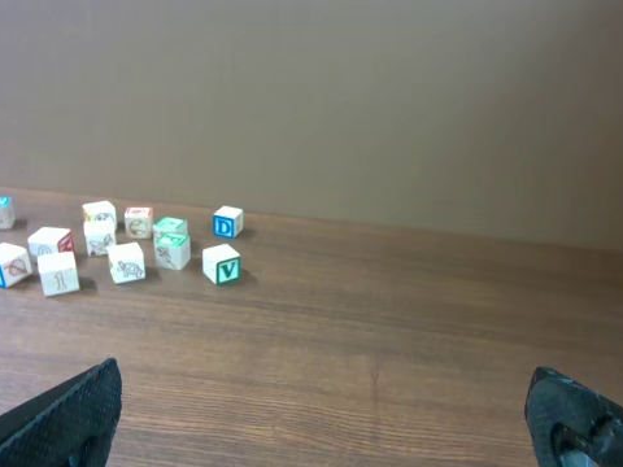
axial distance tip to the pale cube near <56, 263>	27.6 cm.
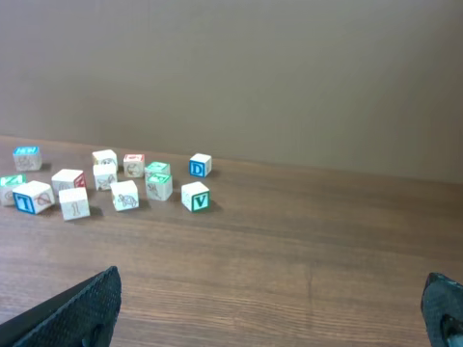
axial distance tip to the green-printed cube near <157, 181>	33.2 cm.
